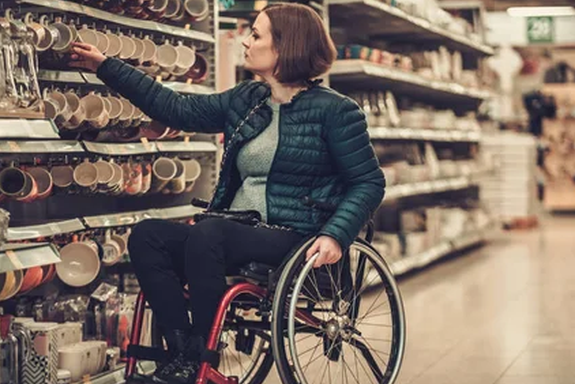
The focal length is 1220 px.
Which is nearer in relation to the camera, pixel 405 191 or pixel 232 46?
pixel 232 46

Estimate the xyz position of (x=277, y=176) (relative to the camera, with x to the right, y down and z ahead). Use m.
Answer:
(-0.03, -0.05, 3.91)

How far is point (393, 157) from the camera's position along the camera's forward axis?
30.2 feet

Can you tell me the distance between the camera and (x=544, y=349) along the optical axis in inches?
215

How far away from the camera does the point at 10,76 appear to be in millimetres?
3449

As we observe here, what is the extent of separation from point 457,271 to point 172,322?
18.4 ft

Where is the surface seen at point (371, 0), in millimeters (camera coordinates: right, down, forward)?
(517, -1181, 7519)

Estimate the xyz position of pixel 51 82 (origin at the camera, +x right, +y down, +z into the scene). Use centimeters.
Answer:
(-84, -39, 432)

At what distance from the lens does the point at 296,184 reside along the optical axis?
12.9 ft

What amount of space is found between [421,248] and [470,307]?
1974mm

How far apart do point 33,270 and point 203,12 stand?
1.61 metres

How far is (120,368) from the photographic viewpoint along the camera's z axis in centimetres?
429

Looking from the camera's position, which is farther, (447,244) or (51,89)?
(447,244)

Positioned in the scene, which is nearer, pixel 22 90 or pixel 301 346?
pixel 22 90

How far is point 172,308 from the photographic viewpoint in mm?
3699

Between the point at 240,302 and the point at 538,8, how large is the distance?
18.7 m

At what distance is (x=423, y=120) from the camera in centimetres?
940

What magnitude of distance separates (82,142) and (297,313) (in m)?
1.06

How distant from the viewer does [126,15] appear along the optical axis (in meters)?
4.73

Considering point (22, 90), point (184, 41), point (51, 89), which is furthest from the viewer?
point (184, 41)

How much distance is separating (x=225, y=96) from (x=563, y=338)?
2.46 m

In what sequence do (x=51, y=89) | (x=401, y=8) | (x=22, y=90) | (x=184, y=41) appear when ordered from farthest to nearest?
1. (x=401, y=8)
2. (x=184, y=41)
3. (x=51, y=89)
4. (x=22, y=90)

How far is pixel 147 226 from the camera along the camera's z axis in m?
3.75
